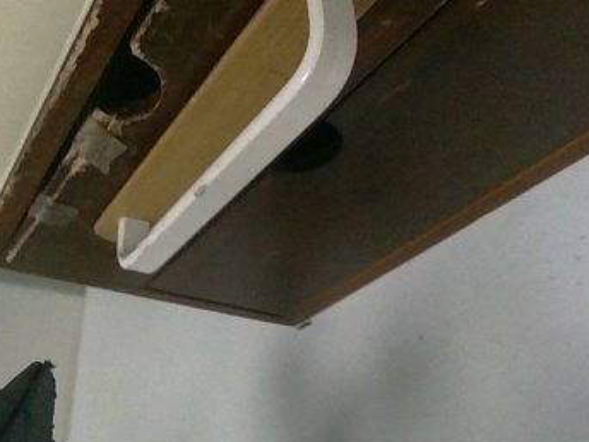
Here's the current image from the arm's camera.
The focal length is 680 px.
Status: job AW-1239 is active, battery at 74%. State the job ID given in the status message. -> The job ID is AW-1239.
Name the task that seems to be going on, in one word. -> Opening
Report the depth value at the handle seen at <266, 139>. -> Approx. 219 millimeters.
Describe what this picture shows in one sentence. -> A tilted view shows a worn dark brown wooden surface with a curved white bar over a yellowish strip, next to a pale wall.
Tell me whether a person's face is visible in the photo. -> No, there is no person's face in the photo.
